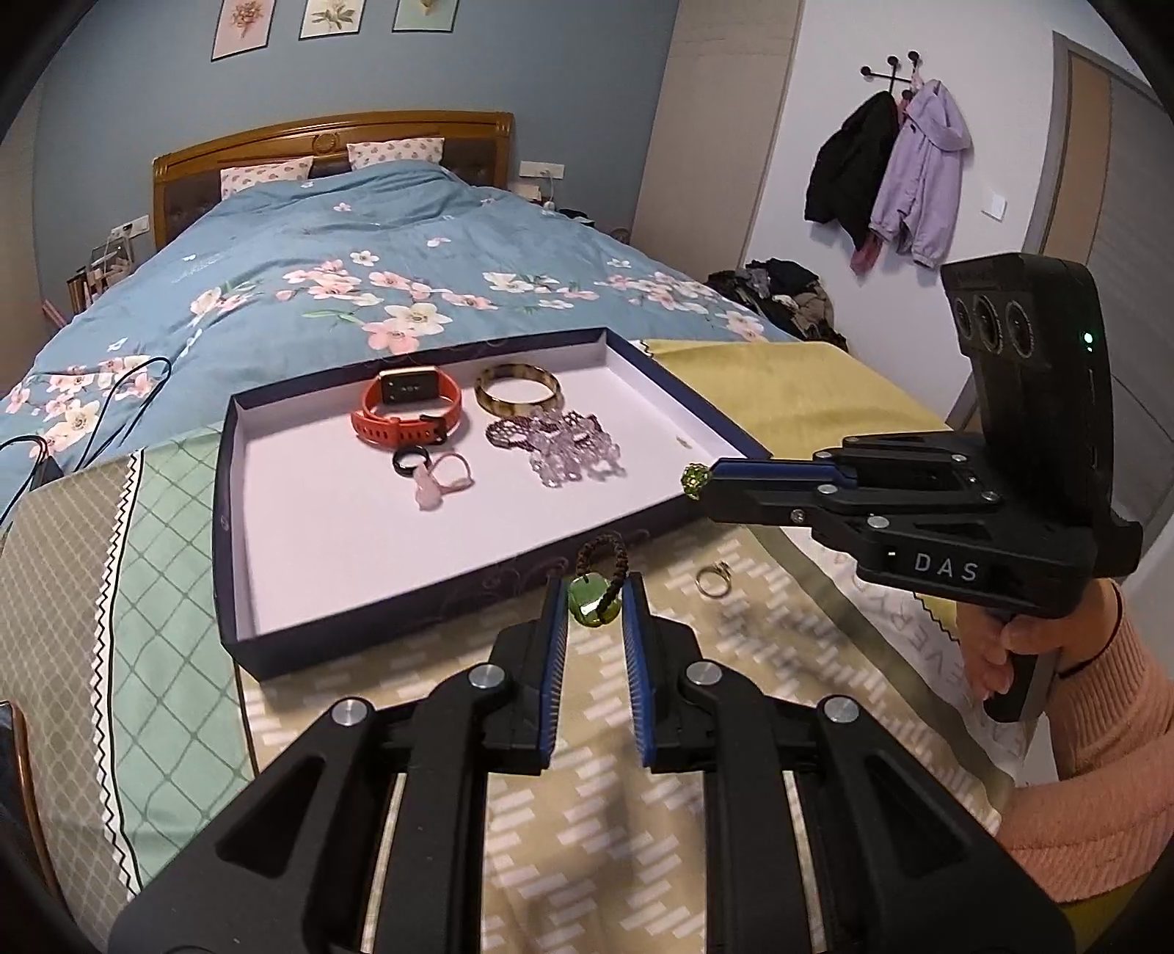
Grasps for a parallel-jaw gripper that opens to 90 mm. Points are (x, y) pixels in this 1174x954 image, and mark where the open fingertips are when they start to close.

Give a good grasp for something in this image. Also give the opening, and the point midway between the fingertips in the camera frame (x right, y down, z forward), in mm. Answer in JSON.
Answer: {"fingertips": [[512, 454], [609, 426]], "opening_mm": 72, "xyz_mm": [-17, -21, 281]}

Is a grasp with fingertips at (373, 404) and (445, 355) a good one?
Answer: No

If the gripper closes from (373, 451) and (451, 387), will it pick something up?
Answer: Yes

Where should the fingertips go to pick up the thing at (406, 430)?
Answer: [[349, 418], [470, 425]]

